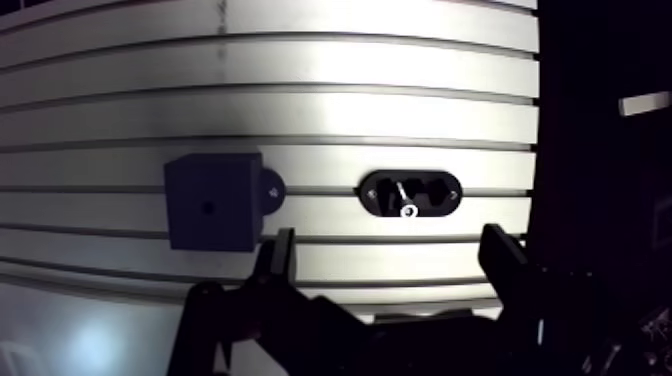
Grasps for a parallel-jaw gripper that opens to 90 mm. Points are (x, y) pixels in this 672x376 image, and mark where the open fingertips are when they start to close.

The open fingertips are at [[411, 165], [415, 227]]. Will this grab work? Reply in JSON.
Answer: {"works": true}

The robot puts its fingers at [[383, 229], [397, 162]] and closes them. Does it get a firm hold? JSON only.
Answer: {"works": true}

